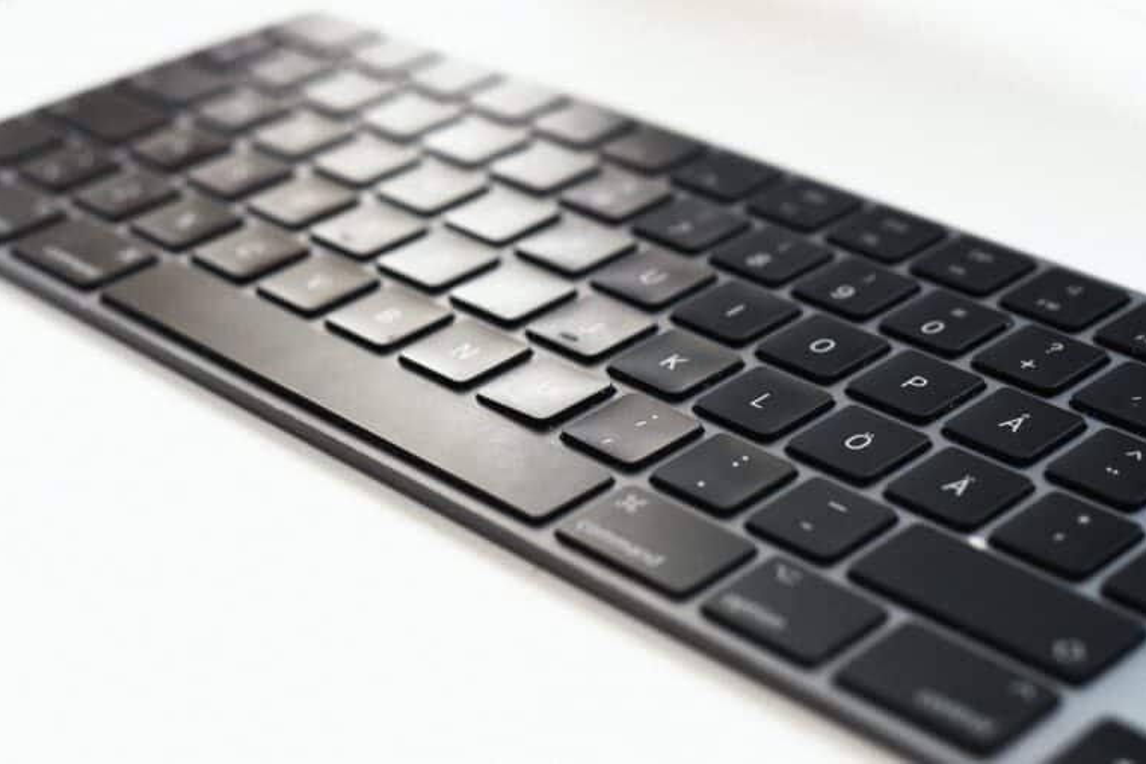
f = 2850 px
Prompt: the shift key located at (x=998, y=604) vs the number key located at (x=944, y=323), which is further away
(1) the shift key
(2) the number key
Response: 2

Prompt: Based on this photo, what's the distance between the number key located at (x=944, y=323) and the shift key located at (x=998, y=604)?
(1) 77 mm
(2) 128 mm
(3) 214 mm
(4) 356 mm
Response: 1

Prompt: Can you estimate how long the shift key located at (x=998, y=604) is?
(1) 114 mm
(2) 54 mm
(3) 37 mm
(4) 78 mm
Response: 3

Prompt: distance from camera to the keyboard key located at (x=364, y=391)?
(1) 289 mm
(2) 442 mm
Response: 2

